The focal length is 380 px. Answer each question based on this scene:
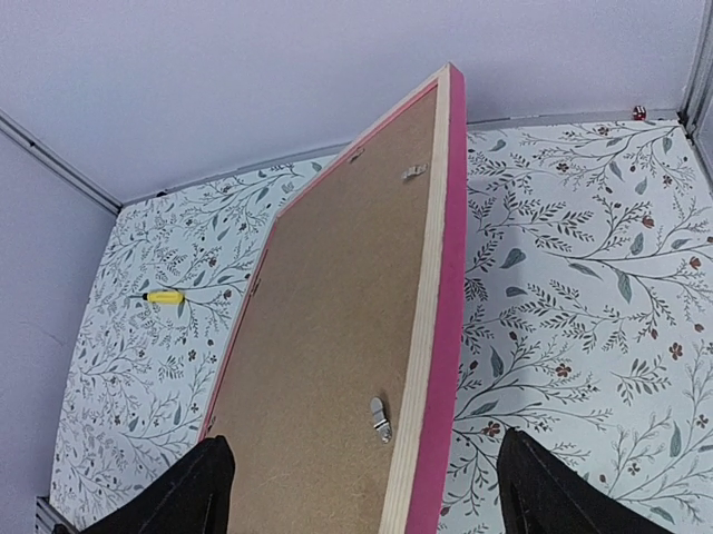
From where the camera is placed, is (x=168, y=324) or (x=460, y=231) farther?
(x=168, y=324)

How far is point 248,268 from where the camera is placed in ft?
1.75

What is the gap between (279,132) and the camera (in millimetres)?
574

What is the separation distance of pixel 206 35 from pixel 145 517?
0.53 m

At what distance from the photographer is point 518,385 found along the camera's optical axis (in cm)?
33.8

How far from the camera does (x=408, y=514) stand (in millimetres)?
125

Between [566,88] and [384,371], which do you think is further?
[566,88]

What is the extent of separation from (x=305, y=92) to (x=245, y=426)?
0.43m

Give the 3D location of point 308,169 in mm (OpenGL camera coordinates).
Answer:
(-78, 149, -577)

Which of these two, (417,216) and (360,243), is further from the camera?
(360,243)

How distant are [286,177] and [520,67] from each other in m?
0.38

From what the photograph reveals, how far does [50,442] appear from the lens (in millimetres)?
590

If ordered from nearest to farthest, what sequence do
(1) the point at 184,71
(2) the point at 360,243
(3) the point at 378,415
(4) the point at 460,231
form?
(3) the point at 378,415
(4) the point at 460,231
(2) the point at 360,243
(1) the point at 184,71

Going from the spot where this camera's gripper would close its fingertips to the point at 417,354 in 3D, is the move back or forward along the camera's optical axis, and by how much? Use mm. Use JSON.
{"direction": "forward", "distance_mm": 72}

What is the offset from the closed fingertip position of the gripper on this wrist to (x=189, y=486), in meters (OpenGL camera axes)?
(-0.041, 0.000, 0.021)

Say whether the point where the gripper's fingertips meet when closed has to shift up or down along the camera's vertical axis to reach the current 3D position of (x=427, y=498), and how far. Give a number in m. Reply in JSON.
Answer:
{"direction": "down", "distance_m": 0.042}

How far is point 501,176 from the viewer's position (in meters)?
0.45

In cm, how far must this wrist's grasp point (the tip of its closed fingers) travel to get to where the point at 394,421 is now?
7.0

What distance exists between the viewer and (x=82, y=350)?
627mm

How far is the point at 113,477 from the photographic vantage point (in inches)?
18.38

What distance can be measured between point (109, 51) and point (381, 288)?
54.5 cm

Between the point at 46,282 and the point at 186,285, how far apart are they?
42.0cm

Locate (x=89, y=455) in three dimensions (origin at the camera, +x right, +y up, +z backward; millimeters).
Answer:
(-485, -345, -507)

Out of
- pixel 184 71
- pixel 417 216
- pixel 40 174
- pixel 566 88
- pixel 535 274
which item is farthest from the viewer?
pixel 40 174

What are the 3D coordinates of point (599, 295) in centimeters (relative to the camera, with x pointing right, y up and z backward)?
(25.2, -3.2, -34.0)

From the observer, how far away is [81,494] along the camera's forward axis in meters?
0.48

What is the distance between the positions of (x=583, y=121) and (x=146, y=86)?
64.9cm
